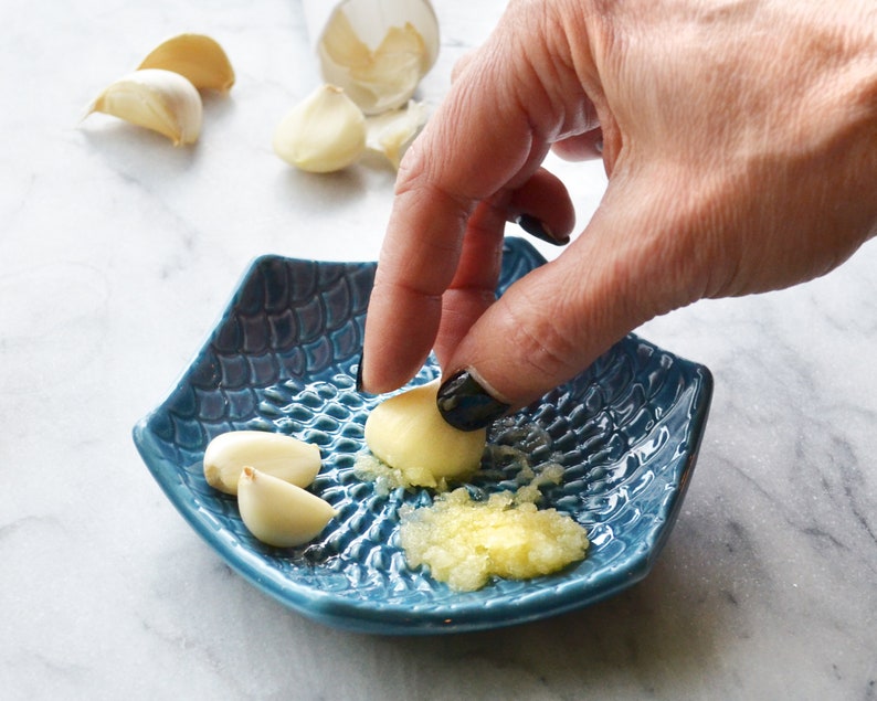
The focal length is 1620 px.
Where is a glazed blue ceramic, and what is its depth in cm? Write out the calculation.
Location: (324, 406)
Endpoints: (143, 420), (682, 495)
Apparent span = √((682 - 143)² + (495 - 420)²) = 544 px
Real span ≈ 11.1 cm
Depth = focal length · real span / apparent span = 1620 · 11.1 / 544 = 33.1 cm
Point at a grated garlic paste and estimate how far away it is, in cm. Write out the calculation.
Location: (488, 539)
Endpoints: (400, 537), (588, 543)
Apparent span = √((588 - 400)² + (543 - 537)²) = 188 px
Real span ≈ 3.6 cm
Depth = focal length · real span / apparent span = 1620 · 3.6 / 188 = 31.0 cm
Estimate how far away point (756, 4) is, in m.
0.279
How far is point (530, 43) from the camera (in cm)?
30.9
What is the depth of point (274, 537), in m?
0.305
